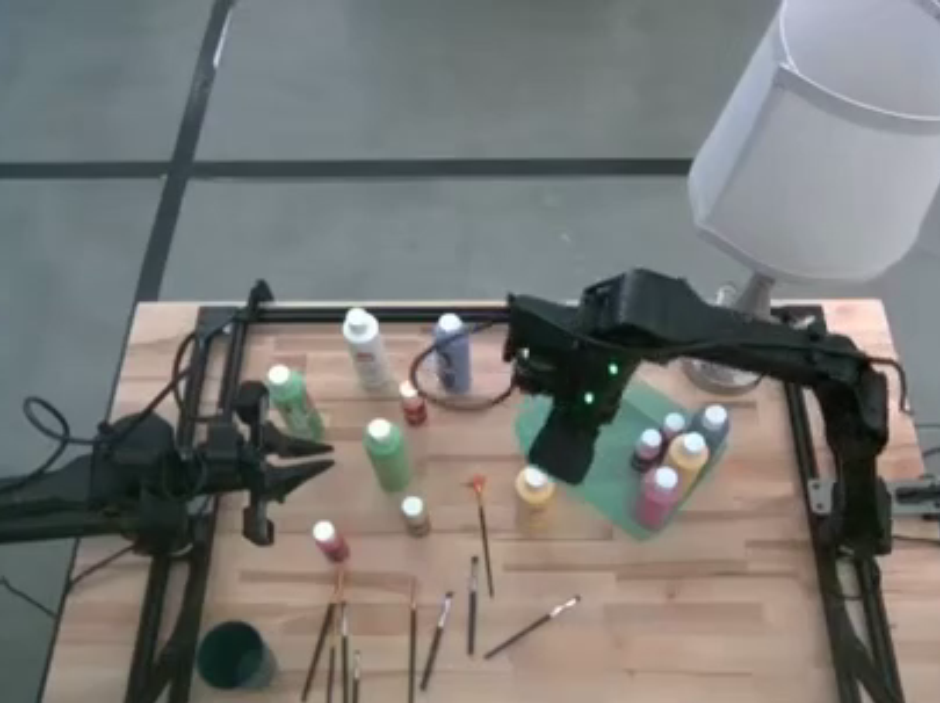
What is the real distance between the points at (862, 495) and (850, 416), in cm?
22.2
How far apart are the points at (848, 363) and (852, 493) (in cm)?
26.2
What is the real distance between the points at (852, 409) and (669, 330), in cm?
19.4
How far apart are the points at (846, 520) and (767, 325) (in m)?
0.371
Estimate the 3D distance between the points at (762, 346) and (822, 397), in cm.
8.2
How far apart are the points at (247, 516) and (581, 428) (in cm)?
37.1
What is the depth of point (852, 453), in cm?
71.6
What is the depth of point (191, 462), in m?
0.821
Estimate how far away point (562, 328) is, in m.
0.680
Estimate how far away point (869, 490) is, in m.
0.834
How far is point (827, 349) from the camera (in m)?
0.653
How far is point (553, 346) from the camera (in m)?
0.684
